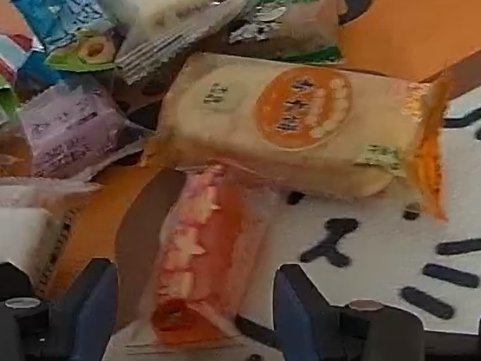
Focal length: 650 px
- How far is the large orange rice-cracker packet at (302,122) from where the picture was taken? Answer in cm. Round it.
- About 18 centimetres from the camera.
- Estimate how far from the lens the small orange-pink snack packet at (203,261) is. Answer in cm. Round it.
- It's roughly 16 centimetres from the lens.
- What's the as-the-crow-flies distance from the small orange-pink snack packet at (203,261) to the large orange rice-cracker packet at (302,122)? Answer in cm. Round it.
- 5 centimetres or so.
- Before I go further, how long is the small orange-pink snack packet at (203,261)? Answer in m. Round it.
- That's around 0.05 metres.
